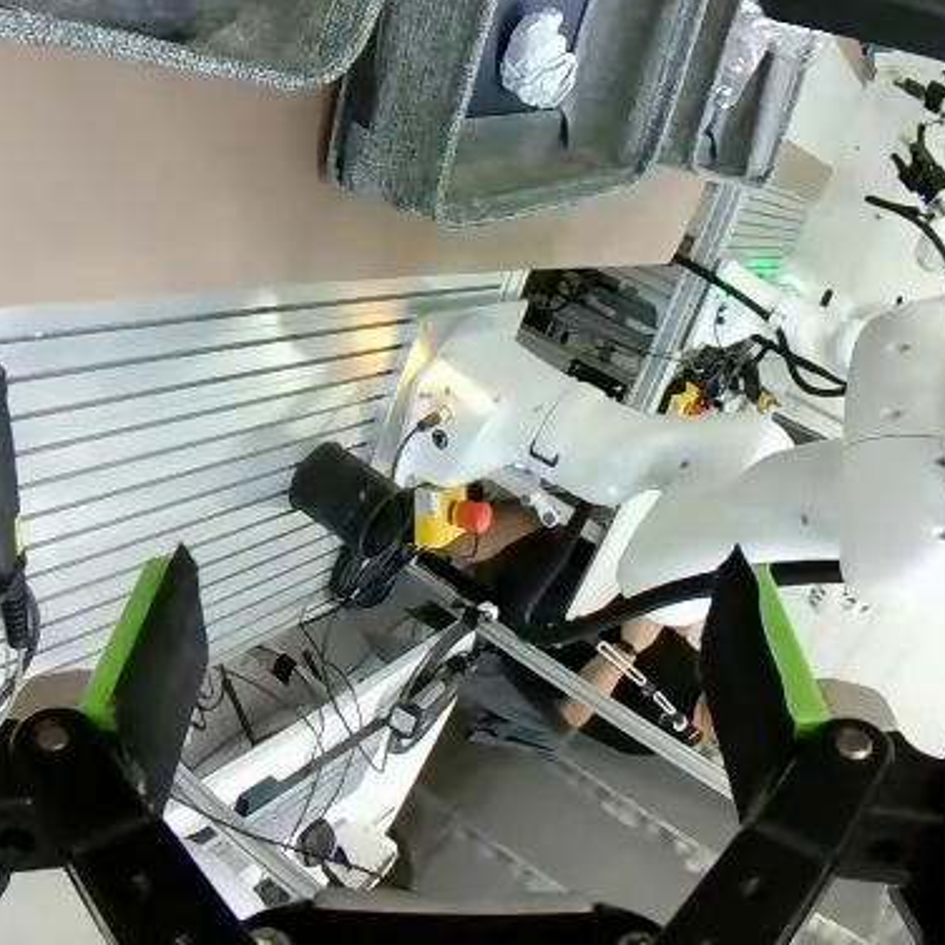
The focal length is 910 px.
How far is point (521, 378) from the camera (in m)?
0.992
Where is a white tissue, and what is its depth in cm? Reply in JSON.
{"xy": [539, 64], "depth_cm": 55.0}
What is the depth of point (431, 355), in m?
1.019
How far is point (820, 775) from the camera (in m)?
0.087
